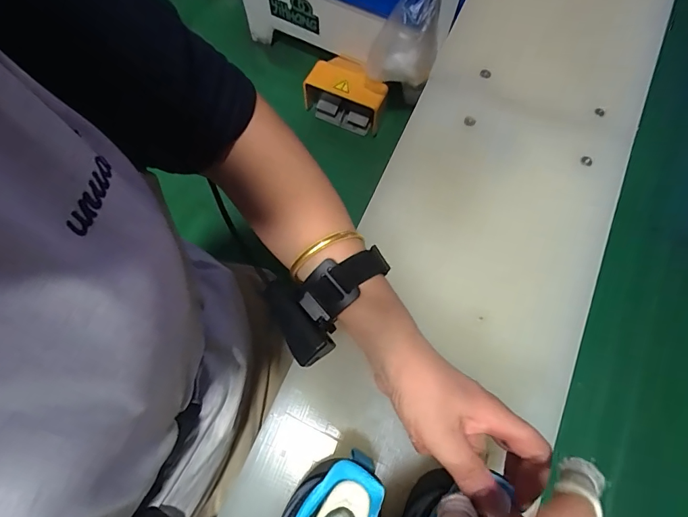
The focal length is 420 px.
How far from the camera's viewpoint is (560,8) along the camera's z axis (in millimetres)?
969

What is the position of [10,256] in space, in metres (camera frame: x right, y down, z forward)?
(-0.137, -0.001, 0.170)

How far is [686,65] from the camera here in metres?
1.046

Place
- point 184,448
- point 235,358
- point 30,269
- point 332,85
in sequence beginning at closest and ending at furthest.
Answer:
point 30,269
point 184,448
point 235,358
point 332,85

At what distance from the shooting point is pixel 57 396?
191 mm

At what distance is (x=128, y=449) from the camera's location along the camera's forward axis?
0.785ft

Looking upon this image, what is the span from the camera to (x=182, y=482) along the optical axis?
370 millimetres

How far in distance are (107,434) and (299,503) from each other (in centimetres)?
13.8

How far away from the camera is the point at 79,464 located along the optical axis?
202mm

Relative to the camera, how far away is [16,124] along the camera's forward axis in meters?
0.173

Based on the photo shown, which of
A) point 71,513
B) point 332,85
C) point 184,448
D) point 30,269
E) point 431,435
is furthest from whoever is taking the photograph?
point 332,85

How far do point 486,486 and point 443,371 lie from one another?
2.81 inches

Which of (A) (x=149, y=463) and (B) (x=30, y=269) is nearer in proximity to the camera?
(B) (x=30, y=269)

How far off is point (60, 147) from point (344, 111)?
127.2 centimetres

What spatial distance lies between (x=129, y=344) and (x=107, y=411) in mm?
35

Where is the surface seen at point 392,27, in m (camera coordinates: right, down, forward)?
(0.135, -0.635, 1.142)

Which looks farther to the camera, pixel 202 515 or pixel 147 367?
pixel 202 515

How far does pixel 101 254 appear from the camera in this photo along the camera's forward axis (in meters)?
0.200

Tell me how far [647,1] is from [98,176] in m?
1.168

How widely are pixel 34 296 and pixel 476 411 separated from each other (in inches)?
9.82

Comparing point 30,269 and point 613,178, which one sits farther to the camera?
point 613,178

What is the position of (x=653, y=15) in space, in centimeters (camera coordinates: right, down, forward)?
(69.4, -54.4, 93.0)

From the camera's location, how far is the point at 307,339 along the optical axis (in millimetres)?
318
